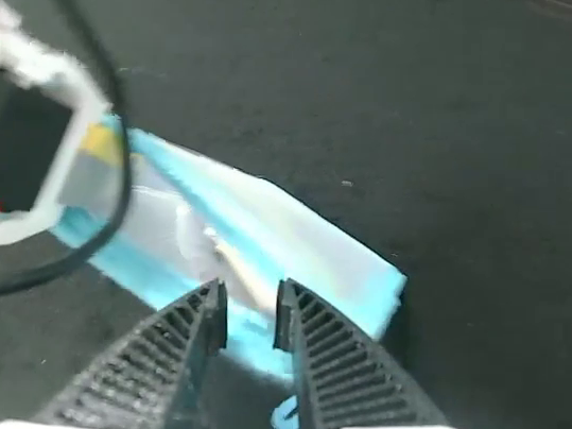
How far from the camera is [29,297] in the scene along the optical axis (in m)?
0.326

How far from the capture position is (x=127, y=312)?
315 millimetres

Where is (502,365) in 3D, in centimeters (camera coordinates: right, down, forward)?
(12.6, 8.8, 28.2)

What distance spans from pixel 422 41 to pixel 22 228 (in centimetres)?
33.1

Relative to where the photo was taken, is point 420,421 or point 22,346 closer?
point 420,421

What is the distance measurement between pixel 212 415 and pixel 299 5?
33.1cm

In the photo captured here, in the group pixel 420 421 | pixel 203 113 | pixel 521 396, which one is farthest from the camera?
pixel 203 113

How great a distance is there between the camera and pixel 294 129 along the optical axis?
1.187 ft

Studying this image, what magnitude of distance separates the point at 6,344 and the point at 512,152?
36.5 cm

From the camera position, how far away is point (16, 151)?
14.2 cm

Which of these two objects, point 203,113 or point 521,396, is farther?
point 203,113

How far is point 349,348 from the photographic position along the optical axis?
4.14 inches

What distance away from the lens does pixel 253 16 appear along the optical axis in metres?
0.417

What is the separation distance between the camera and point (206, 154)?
14.32 inches

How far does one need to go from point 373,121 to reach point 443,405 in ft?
0.647

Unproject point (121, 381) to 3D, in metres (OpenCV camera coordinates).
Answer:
(-0.031, 0.032, 0.090)

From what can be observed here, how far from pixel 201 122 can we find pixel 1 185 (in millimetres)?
244

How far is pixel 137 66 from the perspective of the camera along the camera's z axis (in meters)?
0.410

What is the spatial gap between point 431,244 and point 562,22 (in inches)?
8.49

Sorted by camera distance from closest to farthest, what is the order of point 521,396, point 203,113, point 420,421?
point 420,421 → point 521,396 → point 203,113

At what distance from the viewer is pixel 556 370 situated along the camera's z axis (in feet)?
0.912

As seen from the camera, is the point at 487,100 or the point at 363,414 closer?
the point at 363,414

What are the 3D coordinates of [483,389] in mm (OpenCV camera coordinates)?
(114, 101, 277)
